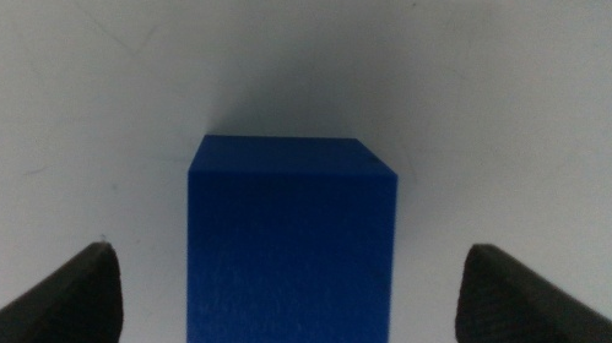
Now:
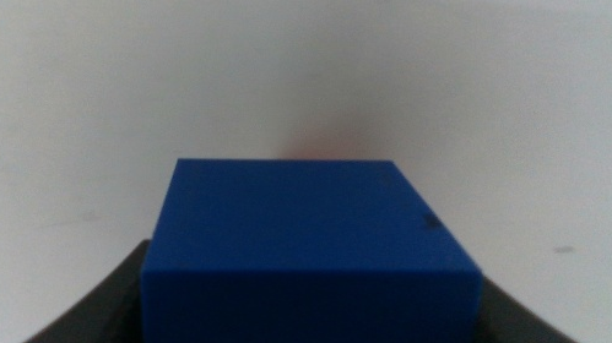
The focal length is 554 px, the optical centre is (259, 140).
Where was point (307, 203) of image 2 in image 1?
moved
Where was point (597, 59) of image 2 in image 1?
out of view
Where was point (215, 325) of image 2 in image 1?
moved
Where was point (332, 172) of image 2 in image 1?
moved
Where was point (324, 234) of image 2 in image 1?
moved
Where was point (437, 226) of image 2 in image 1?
on the gripper
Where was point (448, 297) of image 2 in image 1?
on the gripper
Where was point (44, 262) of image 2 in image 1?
out of view
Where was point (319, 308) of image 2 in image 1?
moved
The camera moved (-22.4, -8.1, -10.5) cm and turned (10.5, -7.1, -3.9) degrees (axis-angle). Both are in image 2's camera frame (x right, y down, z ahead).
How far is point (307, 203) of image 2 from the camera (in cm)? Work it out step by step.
In image 1: it moved, so can't triangulate
Depth by eye ~ 13.9 cm
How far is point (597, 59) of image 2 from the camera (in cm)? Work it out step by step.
In image 1: out of view, so can't triangulate
Depth by eye ~ 28.7 cm
